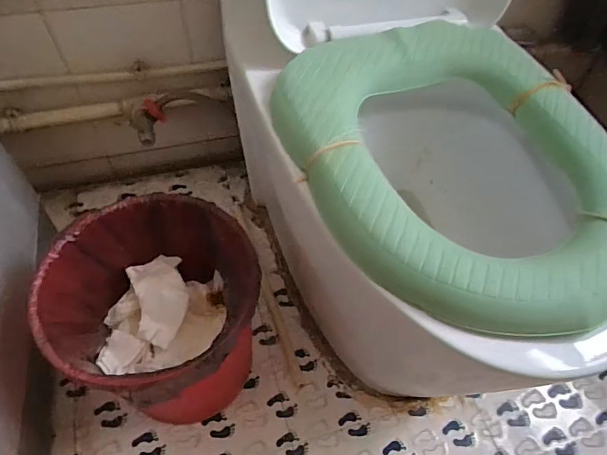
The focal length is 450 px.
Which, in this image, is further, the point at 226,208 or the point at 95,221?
the point at 226,208

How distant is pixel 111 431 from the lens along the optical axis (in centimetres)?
67.0

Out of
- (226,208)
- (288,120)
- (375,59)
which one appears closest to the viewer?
(288,120)

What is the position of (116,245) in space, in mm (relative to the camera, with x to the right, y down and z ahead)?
(-246, 23, 610)

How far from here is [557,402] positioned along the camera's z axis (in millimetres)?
674

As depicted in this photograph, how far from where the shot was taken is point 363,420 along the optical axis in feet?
2.23

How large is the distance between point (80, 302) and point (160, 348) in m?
0.12

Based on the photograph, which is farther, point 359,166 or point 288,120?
point 288,120

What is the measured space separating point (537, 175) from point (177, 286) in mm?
480

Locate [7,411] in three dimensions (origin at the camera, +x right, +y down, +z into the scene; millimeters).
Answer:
(-329, 205, 524)

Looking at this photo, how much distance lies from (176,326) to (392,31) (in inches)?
18.39

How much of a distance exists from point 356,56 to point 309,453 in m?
0.55

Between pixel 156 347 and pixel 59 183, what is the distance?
1.477 ft

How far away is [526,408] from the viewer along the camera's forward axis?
0.67 metres

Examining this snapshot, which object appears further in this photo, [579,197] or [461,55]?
[461,55]

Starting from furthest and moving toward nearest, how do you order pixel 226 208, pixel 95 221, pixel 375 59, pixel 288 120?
pixel 226 208 → pixel 95 221 → pixel 375 59 → pixel 288 120

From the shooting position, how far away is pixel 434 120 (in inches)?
25.13

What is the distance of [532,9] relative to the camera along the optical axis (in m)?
0.88

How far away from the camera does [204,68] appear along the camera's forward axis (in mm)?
794

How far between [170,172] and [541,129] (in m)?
0.71

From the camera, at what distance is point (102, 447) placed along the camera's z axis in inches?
25.90

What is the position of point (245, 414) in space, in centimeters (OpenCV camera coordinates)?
(-8.6, 28.2, 68.4)

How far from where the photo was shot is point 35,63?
0.73 meters
